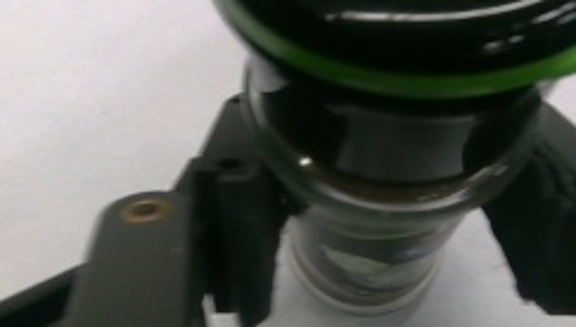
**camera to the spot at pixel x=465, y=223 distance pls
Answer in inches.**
Estimated at 5.5 inches.

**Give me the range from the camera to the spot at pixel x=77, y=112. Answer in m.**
Looks like 0.169 meters.

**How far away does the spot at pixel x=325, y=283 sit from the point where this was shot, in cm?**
11.0 centimeters from the camera.

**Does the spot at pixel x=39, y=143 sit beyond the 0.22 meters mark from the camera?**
no

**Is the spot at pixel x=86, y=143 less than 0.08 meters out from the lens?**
no

